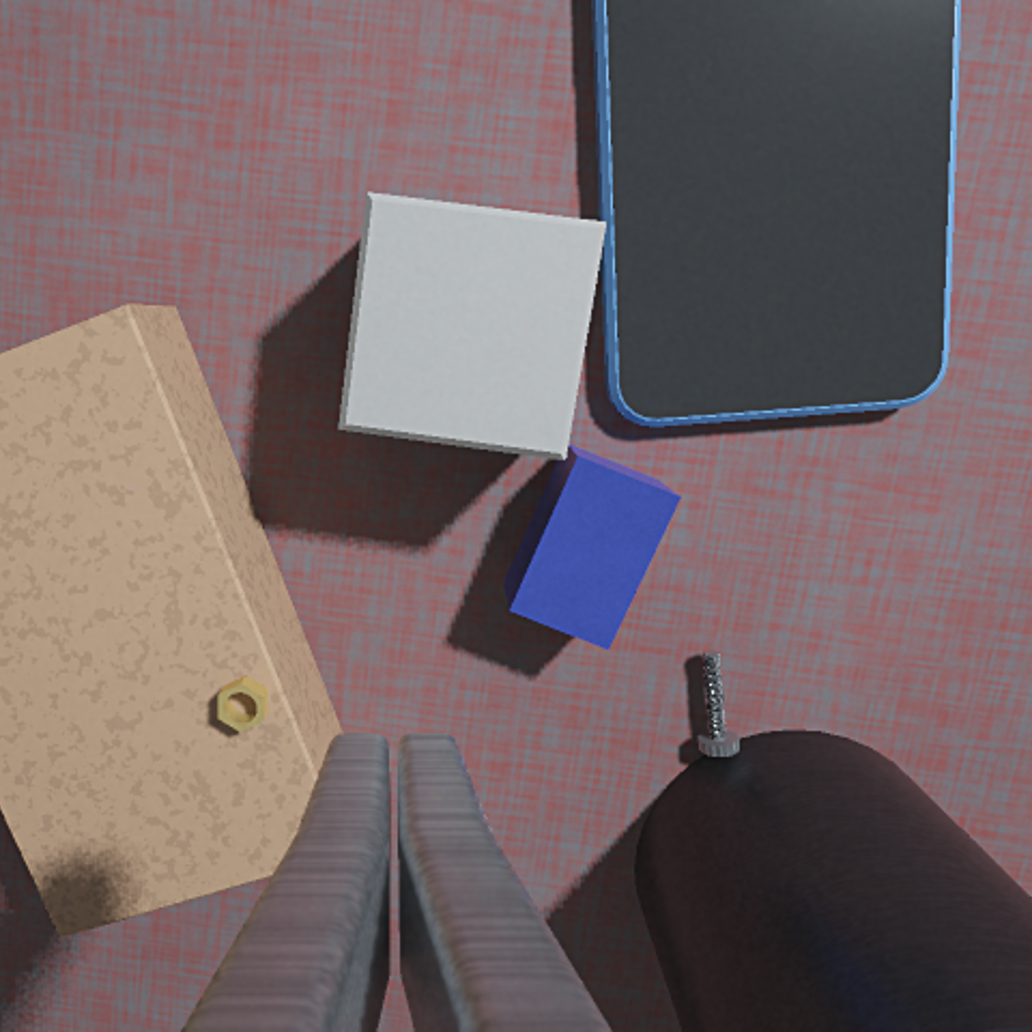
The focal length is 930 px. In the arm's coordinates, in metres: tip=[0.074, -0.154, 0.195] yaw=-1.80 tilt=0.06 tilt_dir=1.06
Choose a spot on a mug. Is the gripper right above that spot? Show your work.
Mug: at (837, 901)
Spot straight below the gripper: (424, 529)
Offset right in the image ≈ 0.077 m
Offset up in the image ≈ -0.055 m
Image right, in the arm's axes = (cos(yaw), sin(yaw)) = (cos(-1.80), sin(-1.80)) = (-0.227, -0.974)
Image up, in the arm's axes = (-sin(yaw), cos(yaw)) = (0.974, -0.227)
Move = offset right × image right + offset up × image up = 0.077 × (-0.227, -0.974) + (-0.055) × (0.974, -0.227) = (-0.071, -0.063) m
Target = tip + move = (0.074, -0.154) + (-0.071, -0.063) = (0.003, -0.217) m
Distance to move = √((-0.071)² + (-0.063)²) = 0.095 m
Lined up (within 0.02 m)? 0.095 ≥ 0.02, so no
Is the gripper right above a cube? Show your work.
Cube: at (469, 325)
Spot straight below the gripper: (424, 529)
Offset right in the image ≈ 0.010 m
Offset up in the image ≈ 0.049 m
Image right, in the arm's axes = (cos(yaw), sin(yaw)) = (cos(-1.80), sin(-1.80)) = (-0.227, -0.974)
Image up, in the arm's axes = (-sin(yaw), cos(yaw)) = (0.974, -0.227)
Move = offset right × image right + offset up × image up = 0.010 × (-0.227, -0.974) + 0.049 × (0.974, -0.227) = (0.045, -0.021) m
Target = tip + move = (0.074, -0.154) + (0.045, -0.021) = (0.119, -0.175) m
Distance to move = √(0.045² + (-0.021)²) = 0.050 m
Lined up (within 0.02 m)? 0.050 ≥ 0.02, so no
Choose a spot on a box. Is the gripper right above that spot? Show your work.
Box: at (97, 611)
Spot straight below the gripper: (424, 529)
Offset right in the image ≈ -0.069 m
Offset up in the image ≈ -0.011 m
Image right, in the arm's axes = (cos(yaw), sin(yaw)) = (cos(-1.80), sin(-1.80)) = (-0.227, -0.974)
Image up, in the arm's axes = (-sin(yaw), cos(yaw)) = (0.974, -0.227)
Move = offset right × image right + offset up × image up = -0.069 × (-0.227, -0.974) + (-0.011) × (0.974, -0.227) = (0.005, 0.070) m
Target = tip + move = (0.074, -0.154) + (0.005, 0.070) = (0.079, -0.084) m
Distance to move = √(0.005² + 0.070²) = 0.070 m
Lined up (within 0.02 m)? 0.070 ≥ 0.02, so no
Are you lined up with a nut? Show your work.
Nut: at (237, 717)
Spot straight below the gripper: (424, 529)
Offset right in the image ≈ -0.039 m
Offset up in the image ≈ -0.034 m
Image right, in the arm's axes = (cos(yaw), sin(yaw)) = (cos(-1.80), sin(-1.80)) = (-0.227, -0.974)
Image up, in the arm's axes = (-sin(yaw), cos(yaw)) = (0.974, -0.227)
Move = offset right × image right + offset up × image up = -0.039 × (-0.227, -0.974) + (-0.034) × (0.974, -0.227) = (-0.024, 0.046) m
Target = tip + move = (0.074, -0.154) + (-0.024, 0.046) = (0.050, -0.108) m
Distance to move = √((-0.024)² + 0.046²) = 0.052 m
Lined up (within 0.02 m)? 0.052 ≥ 0.02, so no
